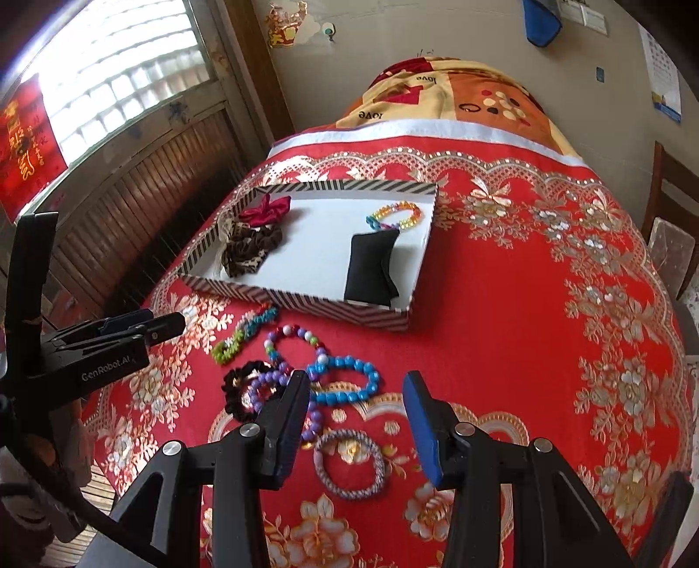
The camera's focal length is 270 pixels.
Question: What's the distance to pixel [288, 241] from the camera position? Answer in inches.
Answer: Along the camera's viewing axis, pixel [288, 241] is 14.6 inches out.

Question: how far between pixel [280, 172] and pixel [186, 291]
Answer in inches.
Answer: Measured in 3D, the distance from pixel [280, 172] to pixel [186, 291] is 12.4 inches.

Question: I need the actual distance from pixel [288, 241] to pixel [503, 515], not the on-screen one. Answer in inches.
Answer: Pixel [288, 241] and pixel [503, 515] are 15.8 inches apart.

